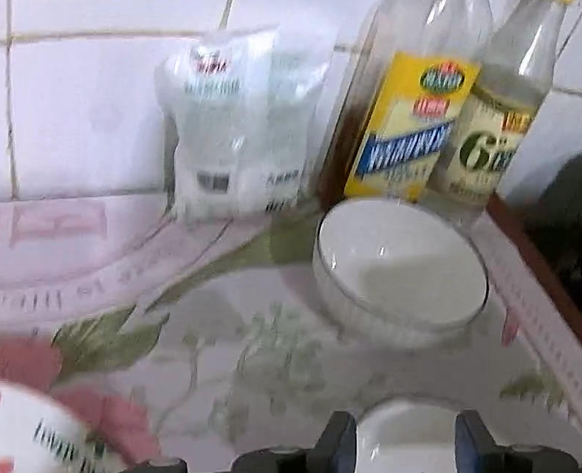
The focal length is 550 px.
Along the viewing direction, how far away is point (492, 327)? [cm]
About 40.6 cm.

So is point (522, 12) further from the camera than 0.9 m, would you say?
No.

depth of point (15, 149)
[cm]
About 37.7 cm.

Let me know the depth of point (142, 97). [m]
About 0.386 m.

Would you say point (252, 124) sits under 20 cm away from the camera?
No.

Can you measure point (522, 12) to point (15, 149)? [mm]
About 401 mm.

